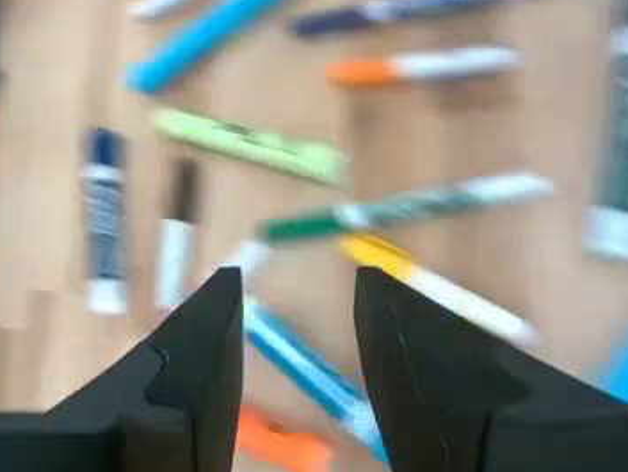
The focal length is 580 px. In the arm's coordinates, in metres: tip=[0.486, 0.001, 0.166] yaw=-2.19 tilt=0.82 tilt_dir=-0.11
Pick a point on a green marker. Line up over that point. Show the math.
Green marker: pixel (515, 186)
Where the gripper would land: (450, 342)
Gap right in the picture ≈ 0.036 m
Gap up in the picture ≈ 0.064 m
Picture right, in the arm's axes = (cos(yaw), sin(yaw)) = (cos(-2.19), sin(-2.19)) = (-0.580, -0.814)
Picture up, in the arm's axes = (-sin(yaw), cos(yaw)) = (0.814, -0.580)
Move = gap right · picture right + gap up · picture up = 0.036 · (-0.580, -0.814) + 0.064 · (0.814, -0.580) = (0.031, -0.066) m
Goal = tip + move = (0.486, 0.001) + (0.031, -0.066) = (0.517, -0.065) m
Distance to move = √(0.031² + (-0.066)²) = 0.073 m
Lined up before the move (within 0.02 m)? 0.073 ≥ 0.02, so no
